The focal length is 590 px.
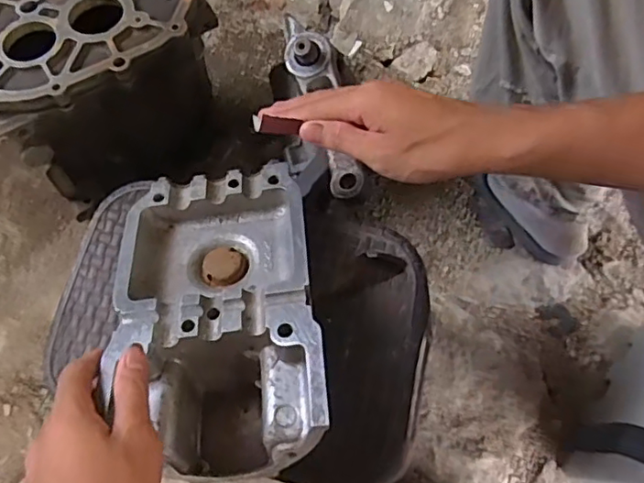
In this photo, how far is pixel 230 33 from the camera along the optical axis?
890 mm

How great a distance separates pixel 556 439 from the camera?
2.180 ft

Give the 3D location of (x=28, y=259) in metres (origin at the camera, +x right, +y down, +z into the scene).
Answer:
(-0.398, 0.025, 0.779)

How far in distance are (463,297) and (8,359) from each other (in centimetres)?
57.8

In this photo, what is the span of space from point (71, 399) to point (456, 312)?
1.660 feet

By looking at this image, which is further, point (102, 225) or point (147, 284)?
point (102, 225)

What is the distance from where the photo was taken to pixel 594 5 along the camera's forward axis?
1.311 feet

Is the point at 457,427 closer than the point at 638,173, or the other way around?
the point at 638,173

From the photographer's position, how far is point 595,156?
0.362 meters

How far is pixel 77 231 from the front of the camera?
785 mm

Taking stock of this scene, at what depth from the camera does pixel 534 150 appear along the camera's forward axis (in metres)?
0.361

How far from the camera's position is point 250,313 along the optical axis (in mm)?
388

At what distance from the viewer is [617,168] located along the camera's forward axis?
36.6 cm

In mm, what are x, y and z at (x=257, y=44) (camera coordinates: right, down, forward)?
(-99, -304, 888)

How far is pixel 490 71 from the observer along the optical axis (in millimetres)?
581

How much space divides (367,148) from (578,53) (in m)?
0.178

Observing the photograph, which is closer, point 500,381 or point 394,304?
point 394,304

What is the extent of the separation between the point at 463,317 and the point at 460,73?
347mm

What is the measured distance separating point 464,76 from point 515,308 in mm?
330

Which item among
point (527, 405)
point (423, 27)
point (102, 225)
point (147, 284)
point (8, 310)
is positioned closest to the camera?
point (147, 284)

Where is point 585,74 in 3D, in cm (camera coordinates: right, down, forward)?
(19.0, -12.1, 43.3)

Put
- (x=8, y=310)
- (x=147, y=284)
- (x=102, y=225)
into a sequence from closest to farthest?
(x=147, y=284) → (x=102, y=225) → (x=8, y=310)

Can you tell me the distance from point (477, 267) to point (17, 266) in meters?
0.606
